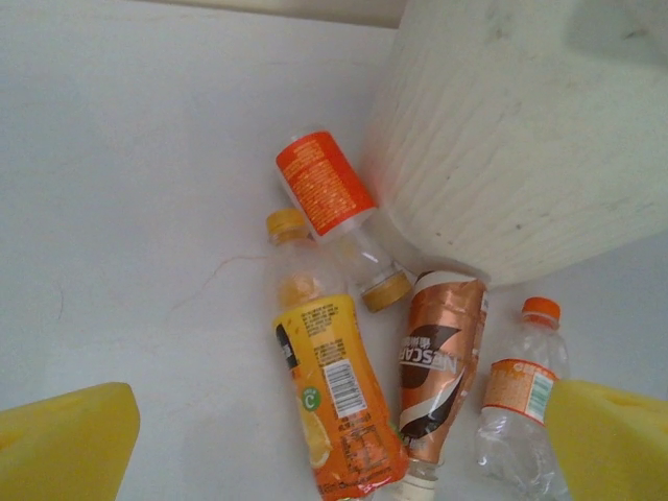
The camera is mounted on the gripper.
[request] If the copper Nescafe bottle at (438, 360) had been mistakenly moved to exactly where the orange-yellow bottle at (336, 402) is, which way would it need to go back in the image, left or right?
[reply] right
[request] If you cropped rows off the bottom of the photo one at a time, which of the orange-labelled bottle at (326, 186) or the orange-yellow bottle at (336, 402) would disappear first?
[reply] the orange-yellow bottle
[request] Turned upside down by a half turn, would the image show the copper Nescafe bottle at (438, 360) in its right half?
[reply] no
[request] If you read the image row by row starting at the top edge, which of the orange-labelled bottle at (326, 186) or the copper Nescafe bottle at (438, 360) comes up first?
[reply] the orange-labelled bottle
